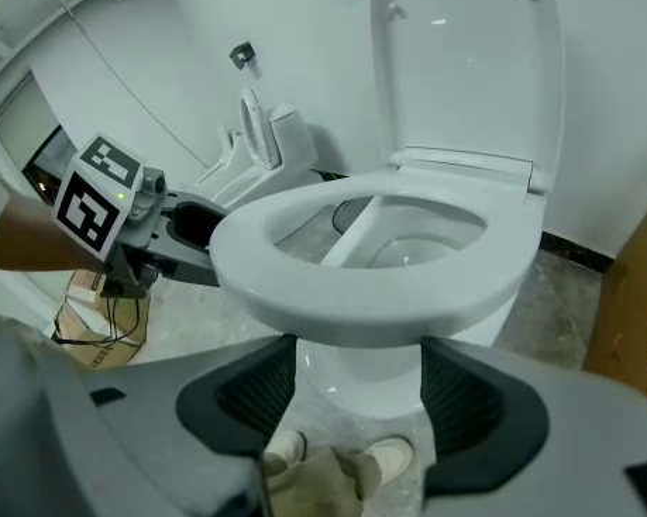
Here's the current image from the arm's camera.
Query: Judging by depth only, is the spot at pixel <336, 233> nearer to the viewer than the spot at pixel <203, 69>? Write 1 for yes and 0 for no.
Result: 1
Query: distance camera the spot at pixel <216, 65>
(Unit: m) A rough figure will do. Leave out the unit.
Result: 1.5
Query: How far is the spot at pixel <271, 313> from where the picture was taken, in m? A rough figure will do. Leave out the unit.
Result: 0.1
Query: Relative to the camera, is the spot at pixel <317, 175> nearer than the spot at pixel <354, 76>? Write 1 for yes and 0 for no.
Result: 0
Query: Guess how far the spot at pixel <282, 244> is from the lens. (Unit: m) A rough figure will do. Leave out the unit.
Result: 1.3
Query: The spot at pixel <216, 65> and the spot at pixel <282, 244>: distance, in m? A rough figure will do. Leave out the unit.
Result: 1.9
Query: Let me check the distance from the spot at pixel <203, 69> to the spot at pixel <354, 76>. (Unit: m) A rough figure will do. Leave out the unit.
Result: 2.1
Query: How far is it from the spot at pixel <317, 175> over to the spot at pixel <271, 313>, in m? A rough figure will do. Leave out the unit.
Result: 1.3
